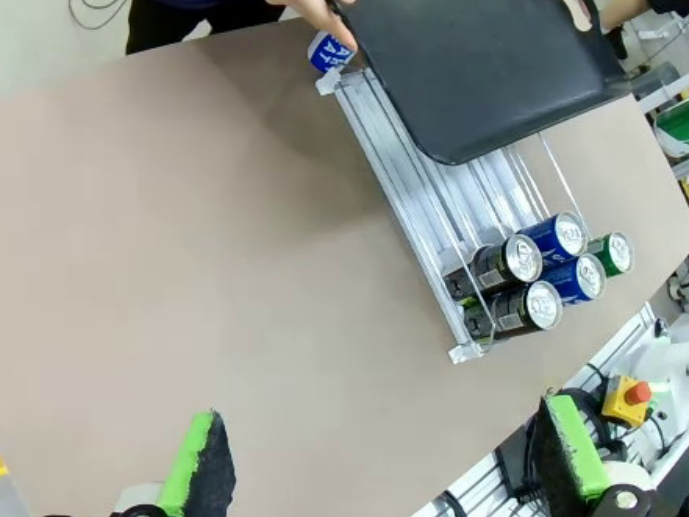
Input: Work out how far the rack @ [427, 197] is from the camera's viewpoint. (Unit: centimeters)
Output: about 69 cm
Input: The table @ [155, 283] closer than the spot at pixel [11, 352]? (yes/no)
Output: no
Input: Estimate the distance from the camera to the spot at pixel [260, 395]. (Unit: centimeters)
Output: about 55 cm
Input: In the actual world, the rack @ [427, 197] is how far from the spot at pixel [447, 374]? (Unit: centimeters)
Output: about 22 cm
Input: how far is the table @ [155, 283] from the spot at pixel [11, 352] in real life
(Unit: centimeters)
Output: about 16 cm
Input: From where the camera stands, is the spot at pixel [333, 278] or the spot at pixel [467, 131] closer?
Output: the spot at pixel [467, 131]
